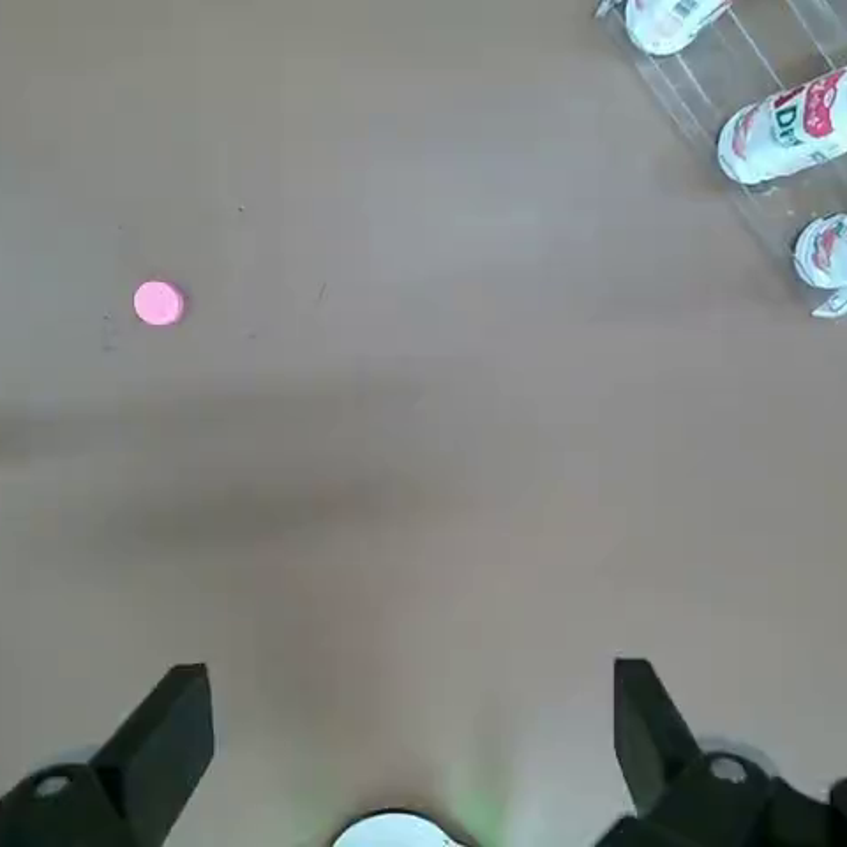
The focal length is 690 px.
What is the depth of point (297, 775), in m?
0.71
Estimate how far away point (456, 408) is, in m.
0.65
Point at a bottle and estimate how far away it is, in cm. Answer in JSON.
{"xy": [824, 119], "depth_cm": 46.6}
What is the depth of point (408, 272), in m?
0.62
